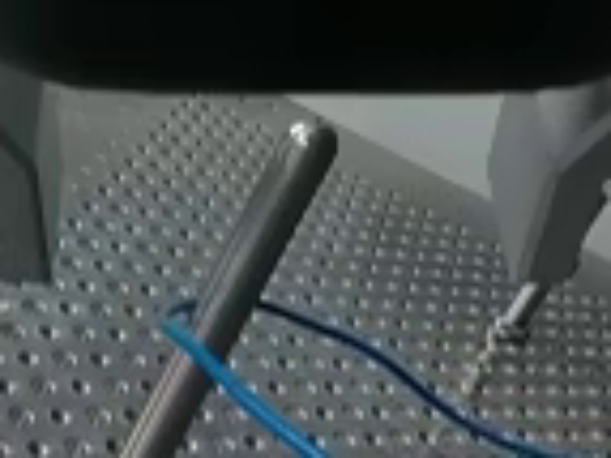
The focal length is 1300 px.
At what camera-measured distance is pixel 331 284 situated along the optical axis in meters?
0.575

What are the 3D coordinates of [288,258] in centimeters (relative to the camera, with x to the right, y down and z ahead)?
(-0.8, 1.3, 57.9)

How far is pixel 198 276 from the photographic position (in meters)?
0.524

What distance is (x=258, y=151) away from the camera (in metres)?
0.667

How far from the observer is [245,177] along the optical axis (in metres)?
0.631

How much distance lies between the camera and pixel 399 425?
0.499 m

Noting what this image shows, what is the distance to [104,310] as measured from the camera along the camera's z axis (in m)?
0.474

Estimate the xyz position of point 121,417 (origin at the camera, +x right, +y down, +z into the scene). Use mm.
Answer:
(-60, 61, 421)

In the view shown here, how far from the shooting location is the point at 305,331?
20.74 inches

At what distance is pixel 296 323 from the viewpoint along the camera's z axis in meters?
0.509

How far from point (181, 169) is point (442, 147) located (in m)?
0.641

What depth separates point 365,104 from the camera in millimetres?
1220

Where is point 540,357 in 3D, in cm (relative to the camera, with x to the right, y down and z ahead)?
(10.7, 5.9, 61.1)
